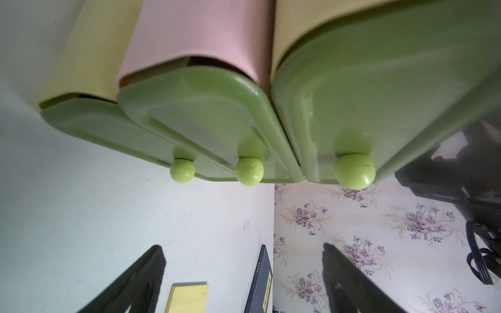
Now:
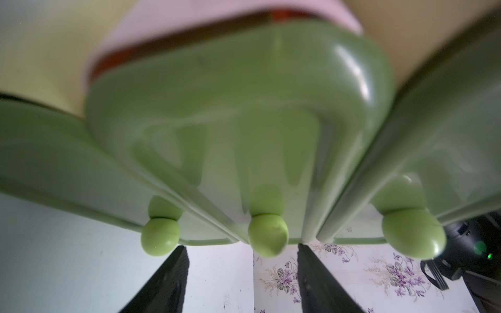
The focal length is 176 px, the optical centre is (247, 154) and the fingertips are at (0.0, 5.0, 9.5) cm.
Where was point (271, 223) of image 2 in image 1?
[248, 163]
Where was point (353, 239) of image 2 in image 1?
[330, 180]
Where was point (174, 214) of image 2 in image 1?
[190, 157]
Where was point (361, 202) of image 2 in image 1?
[307, 149]
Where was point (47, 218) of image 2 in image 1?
[115, 155]
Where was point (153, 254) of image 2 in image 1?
[177, 181]
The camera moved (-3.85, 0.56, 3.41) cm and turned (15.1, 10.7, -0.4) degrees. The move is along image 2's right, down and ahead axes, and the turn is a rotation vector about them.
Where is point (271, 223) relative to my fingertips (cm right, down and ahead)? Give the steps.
Same point in image 1: (248, 163)
Lens distortion: small
With the camera's turn undone = (248, 163) rotated by (-15.1, -10.7, 0.4) degrees = (214, 212)
Parallax in x = 214 − 271 = -57 px
Pixels from centre = 214 − 247 = -33 px
Depth = (focal length × move right − pixels from centre × move ahead) ÷ parallax = (176 × (-3.85) − (-33) × 3.41) ÷ (-57) = (-677.6 − (-112.53)) ÷ (-57) = -565.07 ÷ (-57) = 9.9 cm
Right of the camera ≈ 1.3 cm
Down from the camera ≈ 3.7 cm
Offset = (right, down, depth) − fingertips = (1.3, 3.7, 9.9) − (0.0, 5.0, 9.5) = (1.3, -1.3, 0.4) cm
Between the fingers? maybe
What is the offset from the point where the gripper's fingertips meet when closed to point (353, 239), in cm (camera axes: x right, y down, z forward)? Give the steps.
Same point in image 1: (330, 180)
Lens distortion: small
With the camera's turn undone = (330, 180) rotated by (-15.1, -10.7, 0.4) degrees = (297, 227)
Parallax in x = 297 − 353 = -56 px
Pixels from centre = 297 − 247 = 50 px
Depth = (focal length × move right − pixels from centre × move ahead) ÷ parallax = (176 × (-3.85) − 50 × 3.41) ÷ (-56) = (-677.6 − 170.5) ÷ (-56) = -848.1 ÷ (-56) = 15.1 cm
Right of the camera ≈ 9.1 cm
Down from the camera ≈ 6.9 cm
Offset = (right, down, depth) − fingertips = (9.1, 6.9, 15.1) − (0.0, 5.0, 9.5) = (9.1, 1.9, 5.6) cm
Between the fingers? no
